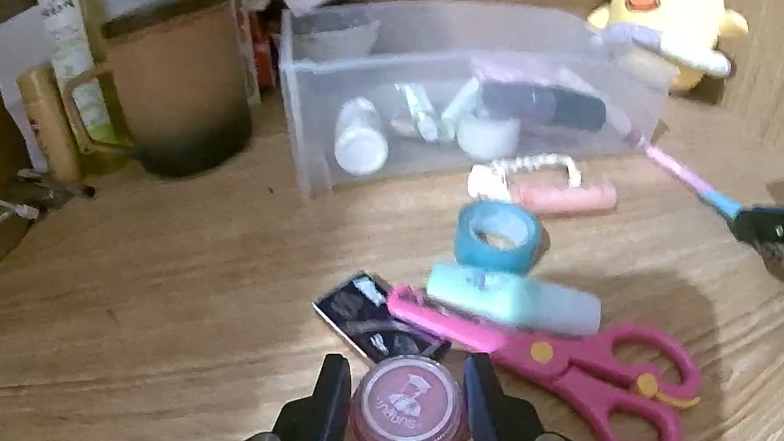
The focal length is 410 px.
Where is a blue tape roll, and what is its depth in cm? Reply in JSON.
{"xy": [496, 218], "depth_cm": 19.1}
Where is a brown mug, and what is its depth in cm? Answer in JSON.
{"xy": [173, 64], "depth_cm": 18.6}
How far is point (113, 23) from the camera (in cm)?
16.0
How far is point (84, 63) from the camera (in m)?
0.190
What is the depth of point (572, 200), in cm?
20.9
